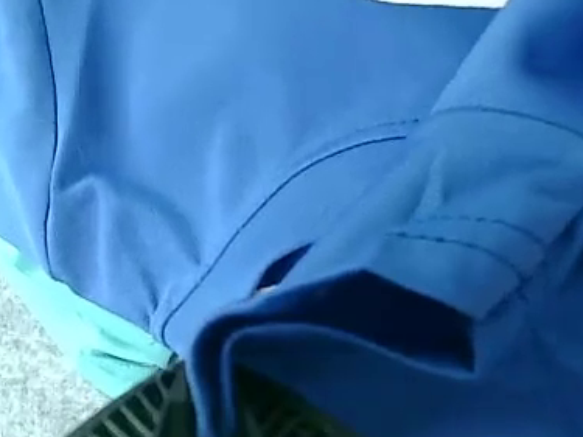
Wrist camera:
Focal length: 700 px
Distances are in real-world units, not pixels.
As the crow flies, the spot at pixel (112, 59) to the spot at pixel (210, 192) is 0.051 meters.
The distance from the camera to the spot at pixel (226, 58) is 0.193 meters.
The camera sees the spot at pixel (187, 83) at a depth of 0.198 meters.
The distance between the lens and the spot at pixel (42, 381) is 0.267 meters.
